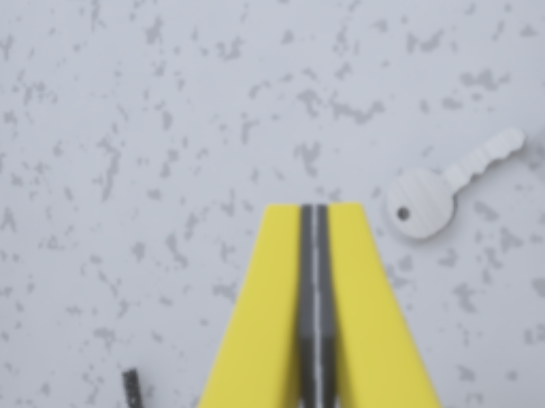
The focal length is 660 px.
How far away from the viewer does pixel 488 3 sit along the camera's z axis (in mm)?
176

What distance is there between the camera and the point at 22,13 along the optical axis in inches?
10.73

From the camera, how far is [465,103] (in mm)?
181

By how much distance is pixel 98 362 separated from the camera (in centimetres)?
25.9

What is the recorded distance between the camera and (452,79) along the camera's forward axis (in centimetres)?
18.2

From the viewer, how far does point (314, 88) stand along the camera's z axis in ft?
0.675
